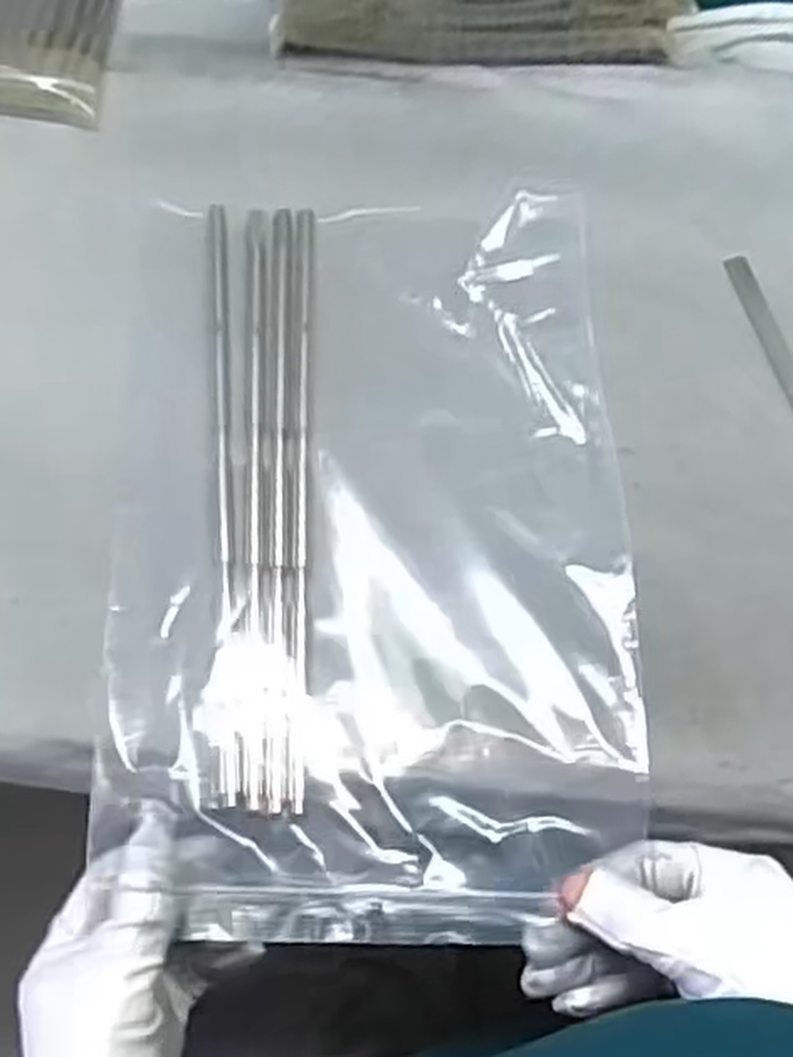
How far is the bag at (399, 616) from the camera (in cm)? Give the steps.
Opposite edges: (365, 211), (365, 942)
Physical span ≈ 28.3 cm
Apparent span = 942 - 211 = 731 px
Focal length ≈ 1030 px
Distance = focal length * physical span / apparent span = 1030 * 28.3 / 731 = 39.9 cm
